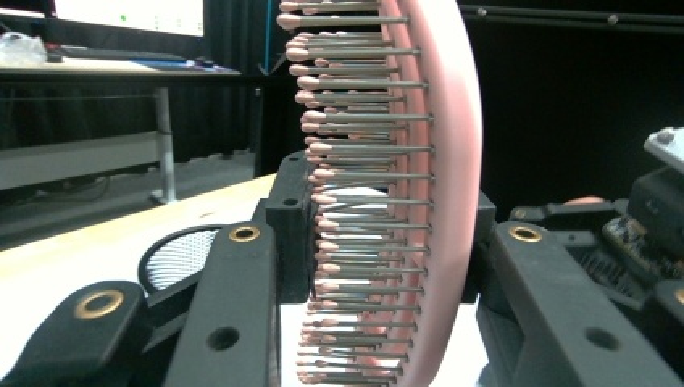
Prompt: how far away is point <218, 249> from the camera in this shot
Tell me briefly.
Response: Point <218, 249> has a depth from the camera of 7.1 centimetres.

Prompt: How far back from point <157, 223> is point <639, 63> along the optical axis? Answer in a sentence.
Response: The depth offset of point <639, 63> relative to point <157, 223> is 41.1 centimetres.

Prompt: Does the camera see point <629, 208> at a greater distance than point <237, 239>?
Response: Yes.

Prompt: Estimate the true distance between point <639, 63> and point <246, 286>. Answer in a sentence.
Response: The actual distance between point <639, 63> and point <246, 286> is close to 118.1 centimetres.

Prompt: I want to know how far point <246, 286> is from the camera. Tell me briefly.
Response: The distance from the camera to point <246, 286> is 6.2 centimetres.

Prompt: How far is point <508, 323> from point <237, 239>? Tell me briefly.
Response: The distance separating point <508, 323> and point <237, 239> is roughly 6.2 centimetres.

Prompt: I want to know how far point <508, 323> is from the camera. Tell me briefly.
Response: The depth of point <508, 323> is 7.6 centimetres.

